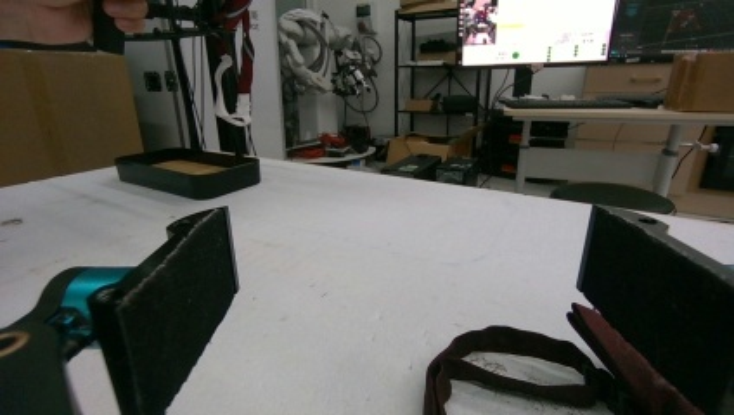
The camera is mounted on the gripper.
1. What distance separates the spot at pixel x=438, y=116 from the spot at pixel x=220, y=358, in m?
3.298
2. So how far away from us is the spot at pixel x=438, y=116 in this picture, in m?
3.294
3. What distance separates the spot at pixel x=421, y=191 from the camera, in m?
0.448
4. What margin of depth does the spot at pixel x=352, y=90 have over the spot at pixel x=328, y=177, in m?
2.531
